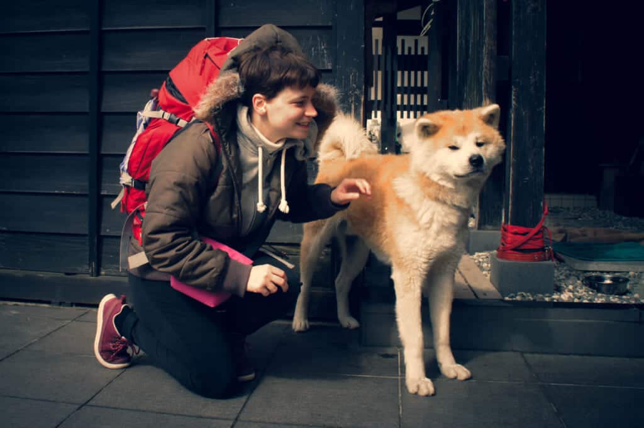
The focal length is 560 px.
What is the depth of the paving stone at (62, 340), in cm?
310.9
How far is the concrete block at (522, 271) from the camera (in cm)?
326.0
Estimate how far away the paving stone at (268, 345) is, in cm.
314.5
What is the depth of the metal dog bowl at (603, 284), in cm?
338.7
